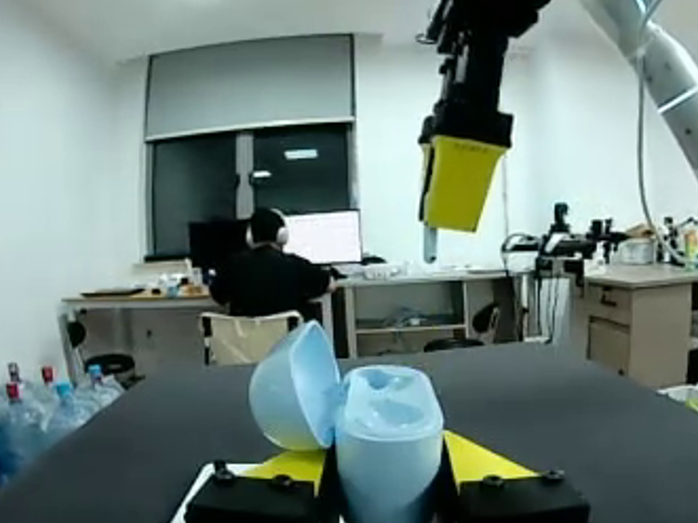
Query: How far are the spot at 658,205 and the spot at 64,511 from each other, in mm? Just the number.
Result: 3560
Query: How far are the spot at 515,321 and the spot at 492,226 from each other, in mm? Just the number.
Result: 664
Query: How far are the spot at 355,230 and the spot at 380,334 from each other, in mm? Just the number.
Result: 633
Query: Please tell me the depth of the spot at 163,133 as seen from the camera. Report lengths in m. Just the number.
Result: 2.949
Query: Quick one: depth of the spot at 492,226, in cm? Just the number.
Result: 280.0
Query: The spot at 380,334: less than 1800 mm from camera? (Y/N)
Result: N
